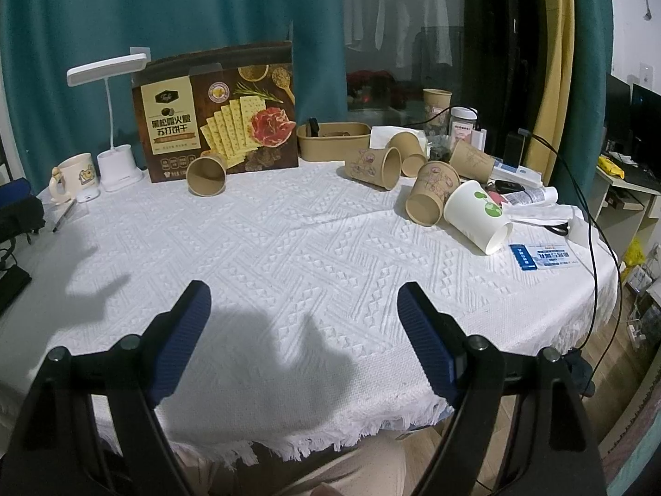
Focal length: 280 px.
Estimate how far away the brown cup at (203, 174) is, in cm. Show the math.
Real size ≈ 7.9 cm
Endpoints: (185, 174), (226, 174)
Size in pixels = 226 − 185 = 41 px
Depth = focal length × real size / size in pixels = 280 × 7.9 / 41 = 54.0 cm
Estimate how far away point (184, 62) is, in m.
0.46
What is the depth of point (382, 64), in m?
1.07
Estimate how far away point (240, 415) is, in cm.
17.7
